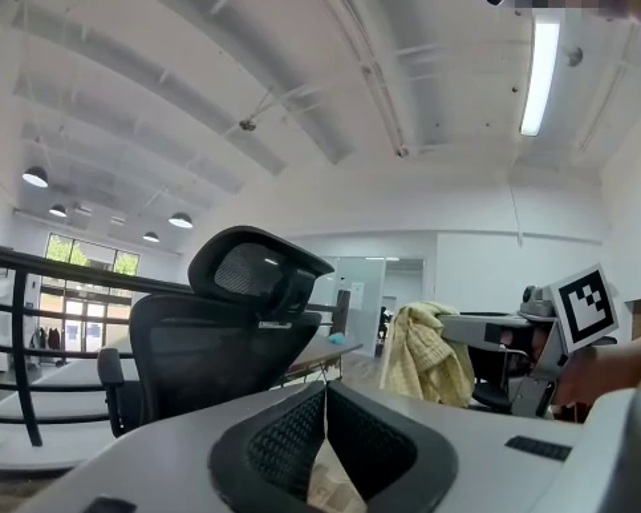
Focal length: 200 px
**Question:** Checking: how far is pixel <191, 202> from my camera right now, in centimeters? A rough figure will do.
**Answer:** 473

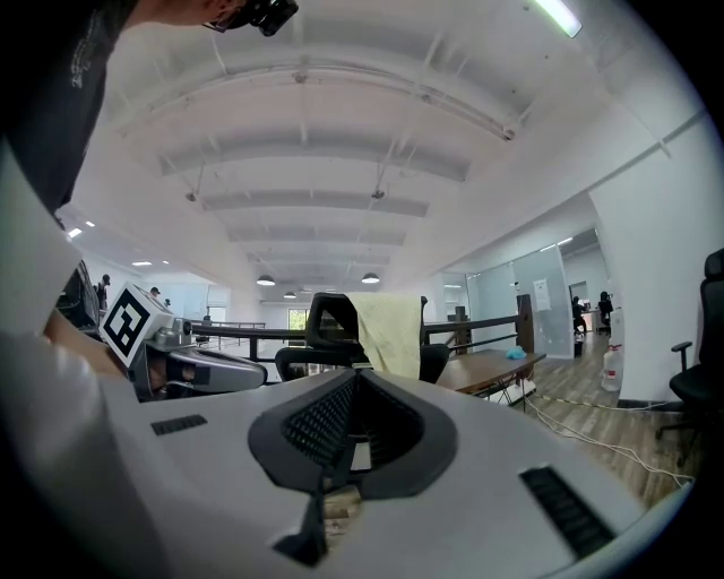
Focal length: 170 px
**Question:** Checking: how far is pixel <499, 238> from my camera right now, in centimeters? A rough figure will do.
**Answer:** 215

